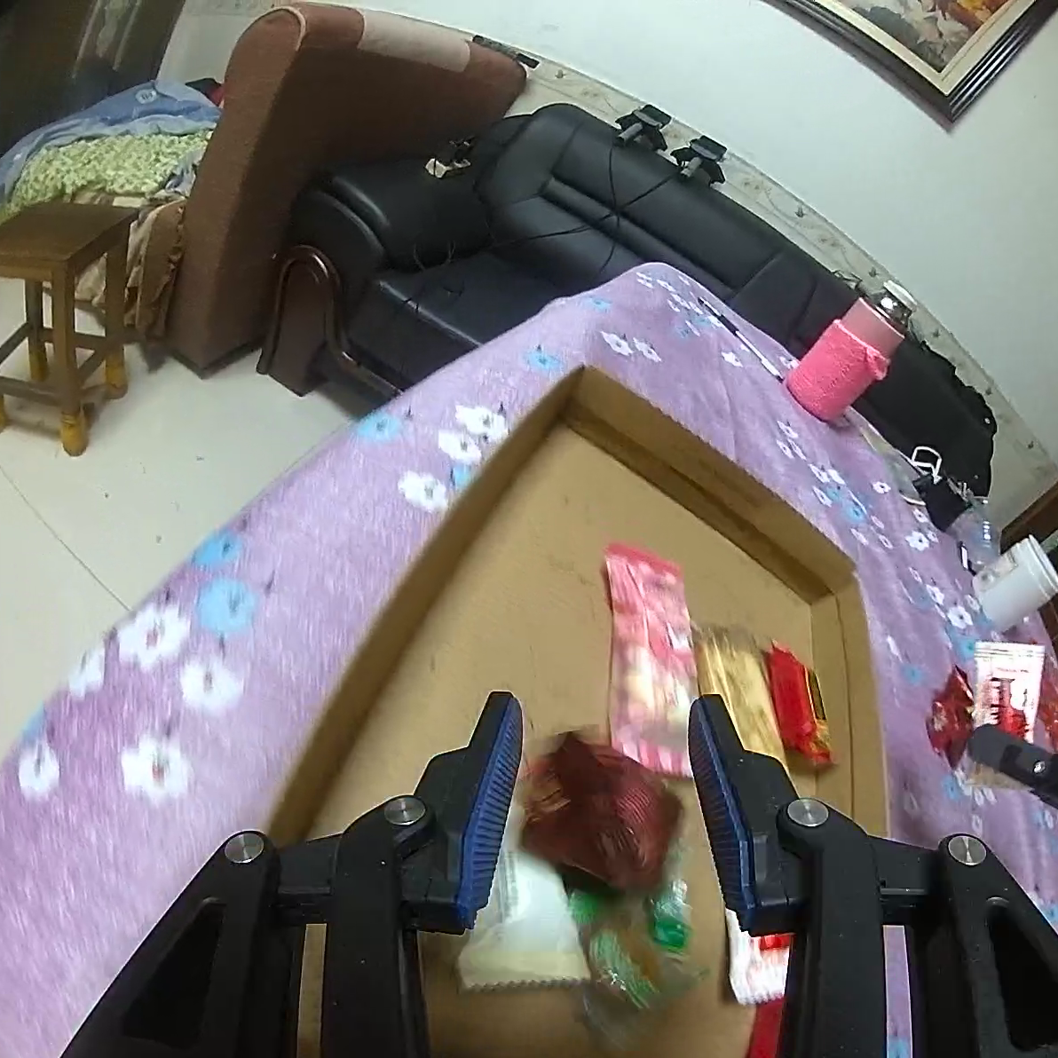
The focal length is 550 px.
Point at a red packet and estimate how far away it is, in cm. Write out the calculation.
Location: (653, 655)
Edge pixels: (612, 661), (694, 659)
Size in pixels = sqrt((694 - 612)**2 + (661 - 659)**2) = 82 px
Real size ~ 3.1 cm
Depth = focal length * real size / size in pixels = 550 * 3.1 / 82 = 20.8 cm
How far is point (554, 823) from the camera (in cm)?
13.1
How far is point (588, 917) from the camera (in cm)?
12.9
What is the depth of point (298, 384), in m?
1.16
